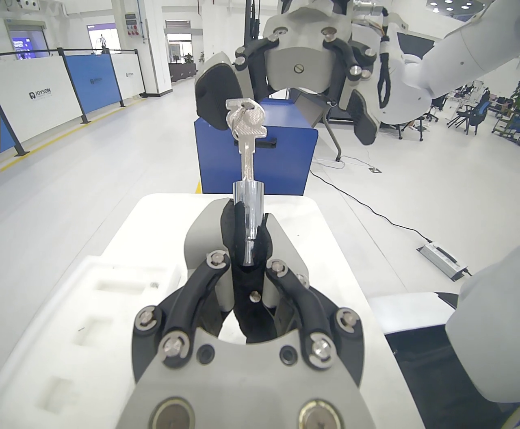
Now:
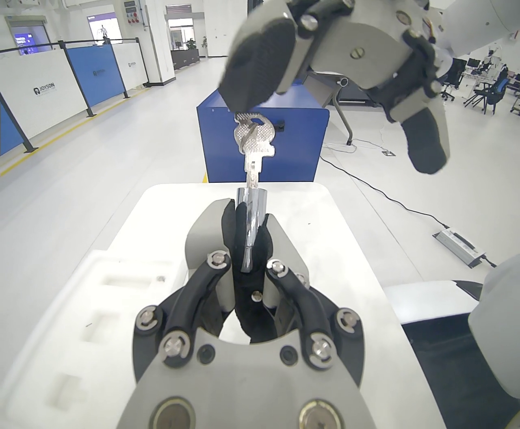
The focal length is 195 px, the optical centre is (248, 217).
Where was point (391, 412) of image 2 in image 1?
[373, 414]
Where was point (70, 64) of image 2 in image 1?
[68, 71]
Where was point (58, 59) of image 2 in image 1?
[55, 65]
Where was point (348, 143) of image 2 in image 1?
[337, 159]
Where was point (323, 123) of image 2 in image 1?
[312, 141]
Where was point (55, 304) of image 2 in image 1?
[48, 308]
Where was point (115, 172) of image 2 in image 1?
[107, 179]
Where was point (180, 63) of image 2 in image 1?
[178, 76]
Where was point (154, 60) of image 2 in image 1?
[151, 72]
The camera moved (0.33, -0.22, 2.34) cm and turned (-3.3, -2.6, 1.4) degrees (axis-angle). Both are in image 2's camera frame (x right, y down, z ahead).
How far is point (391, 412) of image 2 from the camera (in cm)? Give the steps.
Same point in image 1: (373, 414)
Lens distortion: too large to triangulate
Estimated depth ≈ 23.3 cm
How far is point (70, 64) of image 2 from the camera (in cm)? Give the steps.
Same point in image 1: (68, 71)
Lens distortion: too large to triangulate
Estimated depth ≈ 278.6 cm
